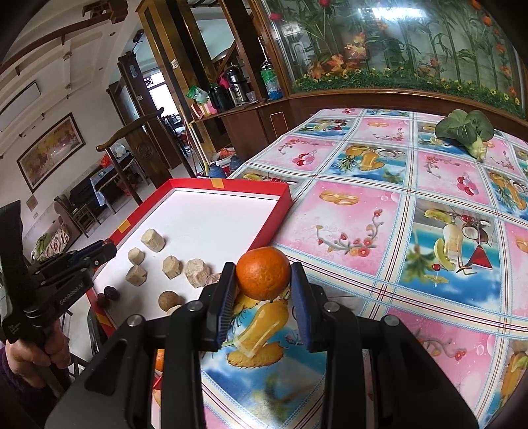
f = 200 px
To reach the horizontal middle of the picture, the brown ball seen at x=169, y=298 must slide right.
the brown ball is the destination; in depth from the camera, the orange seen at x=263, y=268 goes farther
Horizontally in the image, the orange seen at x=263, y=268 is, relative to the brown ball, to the right.
